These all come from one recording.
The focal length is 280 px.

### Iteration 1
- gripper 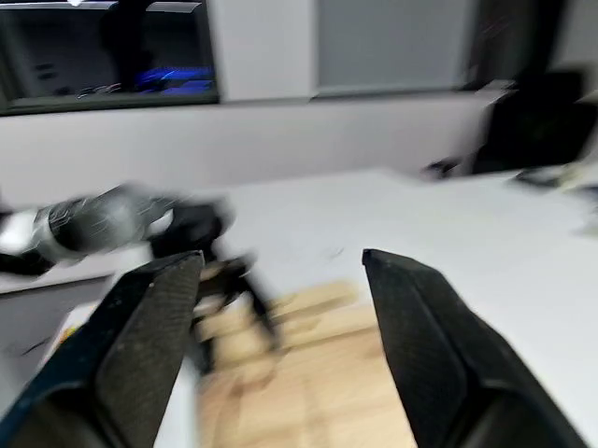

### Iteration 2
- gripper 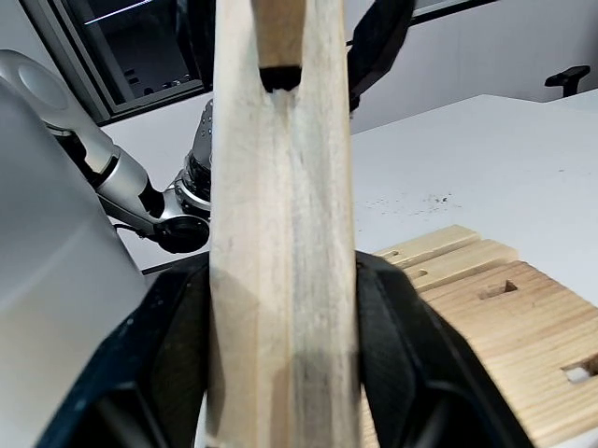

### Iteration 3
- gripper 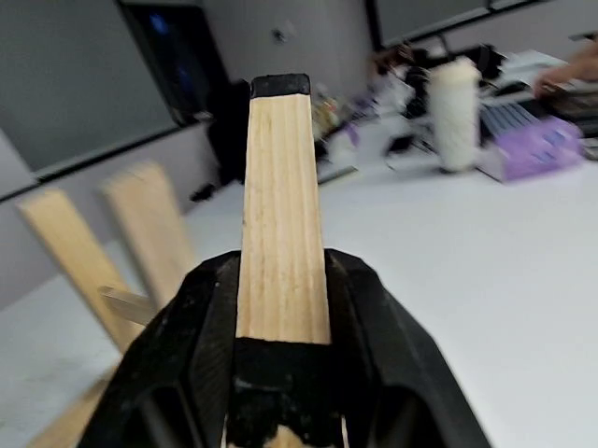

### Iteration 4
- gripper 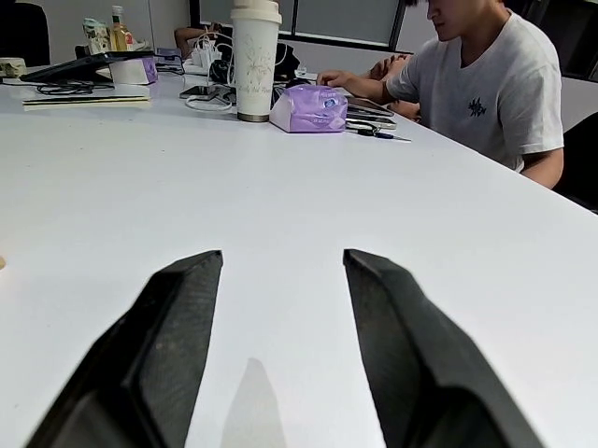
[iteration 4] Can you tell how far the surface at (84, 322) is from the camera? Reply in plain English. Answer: I'd estimate 14.1 cm.
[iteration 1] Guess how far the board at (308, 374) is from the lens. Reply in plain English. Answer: I'd estimate 24.3 cm.
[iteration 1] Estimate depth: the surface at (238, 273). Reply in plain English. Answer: I'd say 22.8 cm.
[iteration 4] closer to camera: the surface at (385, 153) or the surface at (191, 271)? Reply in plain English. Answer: The surface at (191, 271) is the nearer one.
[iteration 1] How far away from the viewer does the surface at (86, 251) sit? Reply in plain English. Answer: Approximately 26.8 cm.
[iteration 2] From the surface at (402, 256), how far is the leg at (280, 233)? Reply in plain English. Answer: Approximately 29.4 cm.
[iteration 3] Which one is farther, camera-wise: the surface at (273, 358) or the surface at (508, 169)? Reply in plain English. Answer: My answer is the surface at (508, 169).
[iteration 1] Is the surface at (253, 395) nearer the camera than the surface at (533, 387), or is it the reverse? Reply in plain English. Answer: Should be the surface at (533, 387).
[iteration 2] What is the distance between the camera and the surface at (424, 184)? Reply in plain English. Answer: The depth is 50.0 cm.
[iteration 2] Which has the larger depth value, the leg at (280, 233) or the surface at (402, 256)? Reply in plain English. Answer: The surface at (402, 256) is further away.
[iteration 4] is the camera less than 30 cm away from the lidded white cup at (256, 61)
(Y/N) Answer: N
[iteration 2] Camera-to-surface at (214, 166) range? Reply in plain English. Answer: Looks like 8.9 cm.
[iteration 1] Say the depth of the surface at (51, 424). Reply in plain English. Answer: Roughly 4.7 cm from the viewpoint.
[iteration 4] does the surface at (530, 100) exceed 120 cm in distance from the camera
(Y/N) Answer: N
